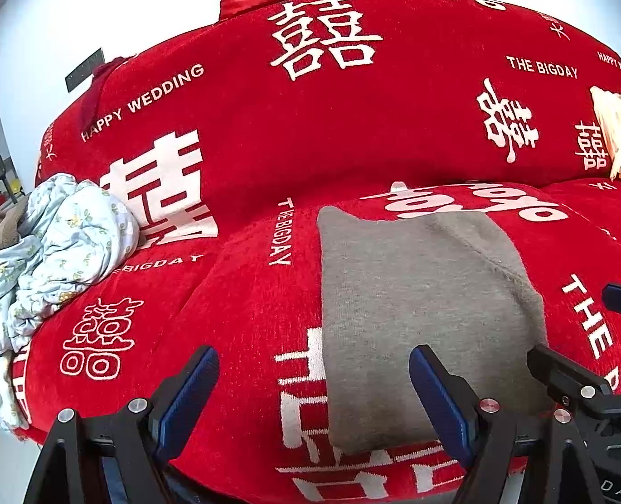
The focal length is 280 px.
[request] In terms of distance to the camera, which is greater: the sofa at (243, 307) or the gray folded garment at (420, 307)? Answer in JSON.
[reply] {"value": "sofa"}
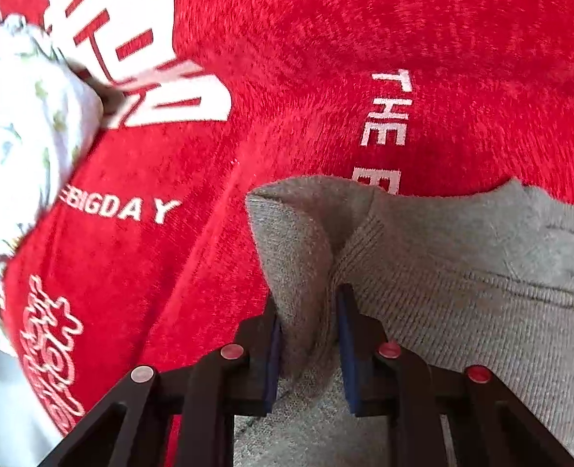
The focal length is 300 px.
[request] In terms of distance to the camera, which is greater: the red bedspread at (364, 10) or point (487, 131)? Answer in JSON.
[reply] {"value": "point (487, 131)"}
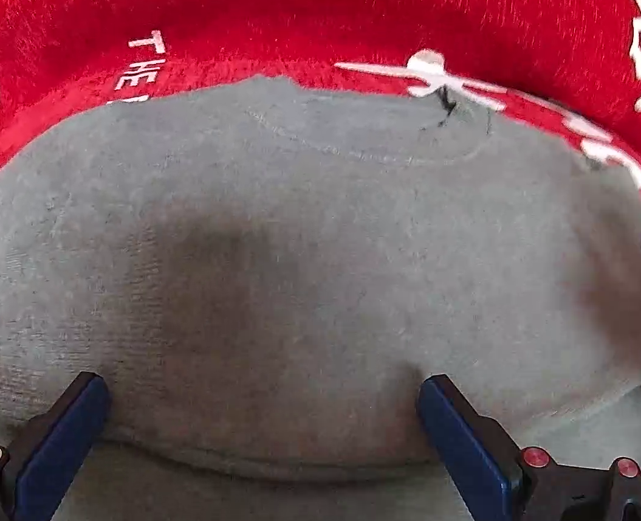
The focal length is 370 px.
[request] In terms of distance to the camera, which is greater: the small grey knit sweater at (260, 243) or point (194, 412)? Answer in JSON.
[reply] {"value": "small grey knit sweater at (260, 243)"}
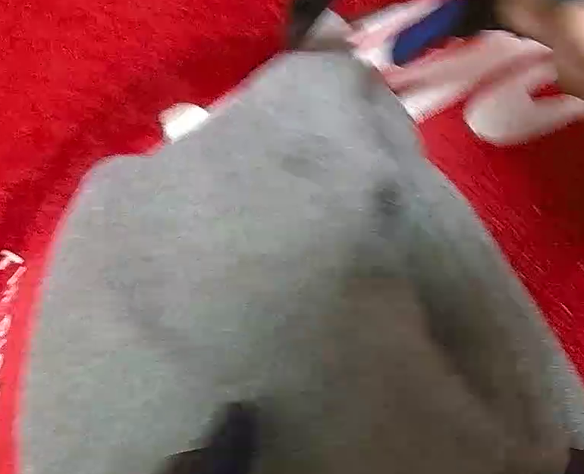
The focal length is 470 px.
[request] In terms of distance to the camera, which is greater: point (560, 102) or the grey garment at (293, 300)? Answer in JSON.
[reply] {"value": "point (560, 102)"}
